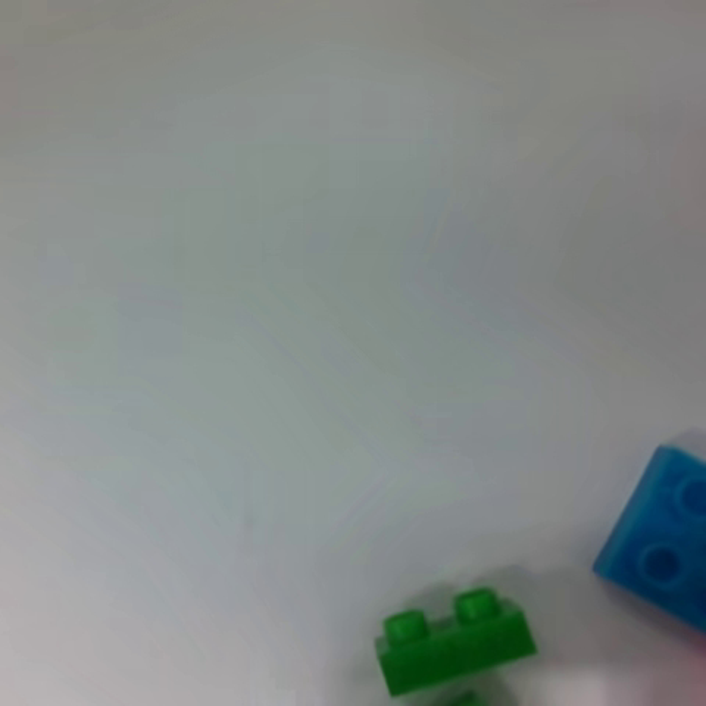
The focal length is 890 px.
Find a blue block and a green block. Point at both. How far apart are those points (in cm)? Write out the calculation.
Blue block: pixel (661, 537), depth ≈ 18.1 cm
Green block: pixel (456, 640), depth ≈ 17.9 cm
Difference in the image plane ≈ 4.6 cm
Depth difference = 18.1 - 17.9 = 0.2 cm
Distance = √(difference in the image plane² + depth difference²) = √(4.6² + 0.2²) = 4.6 cm
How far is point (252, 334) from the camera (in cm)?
20.2
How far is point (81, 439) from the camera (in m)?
0.203
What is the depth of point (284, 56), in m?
0.208
